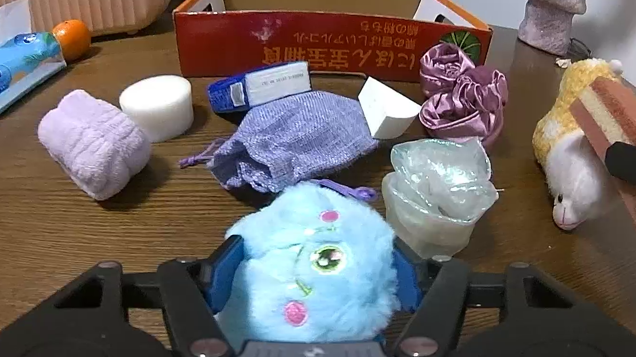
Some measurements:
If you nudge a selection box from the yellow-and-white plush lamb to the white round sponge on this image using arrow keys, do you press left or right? left
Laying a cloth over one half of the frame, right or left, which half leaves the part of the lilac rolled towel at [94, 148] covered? left
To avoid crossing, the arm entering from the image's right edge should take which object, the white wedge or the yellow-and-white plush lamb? the yellow-and-white plush lamb
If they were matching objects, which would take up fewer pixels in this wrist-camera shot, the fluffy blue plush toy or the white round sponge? the white round sponge
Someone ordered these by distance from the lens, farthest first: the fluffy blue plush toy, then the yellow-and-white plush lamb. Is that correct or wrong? wrong
